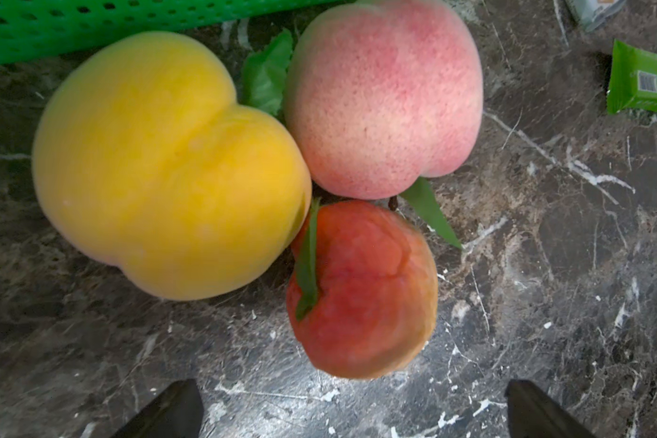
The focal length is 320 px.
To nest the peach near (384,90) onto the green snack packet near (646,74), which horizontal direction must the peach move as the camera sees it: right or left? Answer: right
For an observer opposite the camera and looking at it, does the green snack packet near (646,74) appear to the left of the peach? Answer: yes
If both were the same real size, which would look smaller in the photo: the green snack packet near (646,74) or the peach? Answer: the green snack packet
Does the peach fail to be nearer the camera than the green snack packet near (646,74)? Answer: no
